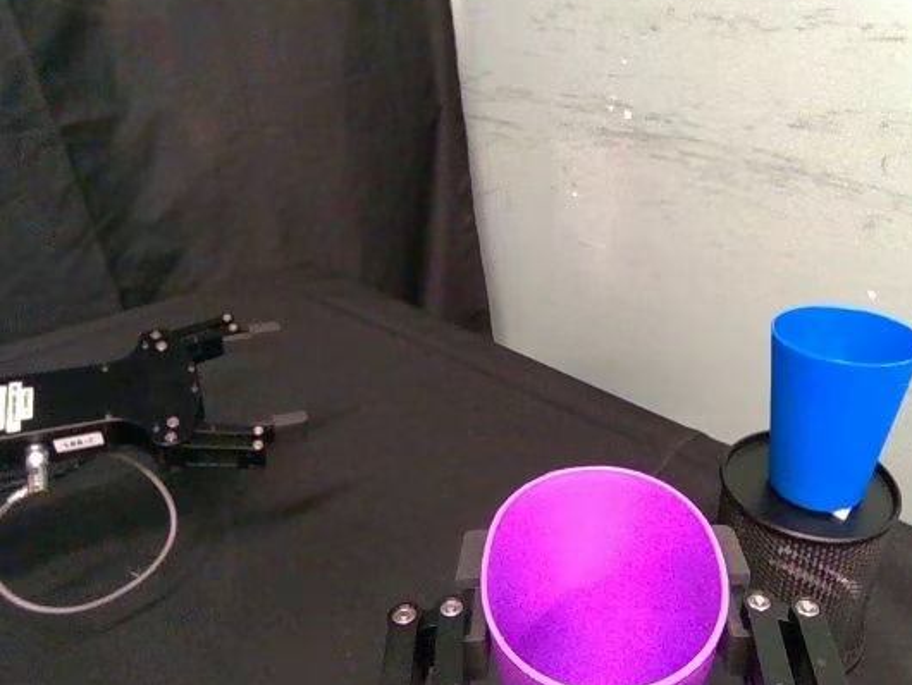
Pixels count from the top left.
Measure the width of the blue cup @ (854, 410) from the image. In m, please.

approximately 0.051 metres

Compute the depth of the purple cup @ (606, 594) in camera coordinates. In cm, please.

approximately 16.9 centimetres

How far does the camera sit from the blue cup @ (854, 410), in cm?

approximately 28.1 centimetres

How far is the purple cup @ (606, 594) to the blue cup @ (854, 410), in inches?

approximately 6.4 inches

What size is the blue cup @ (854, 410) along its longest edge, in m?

approximately 0.094 metres

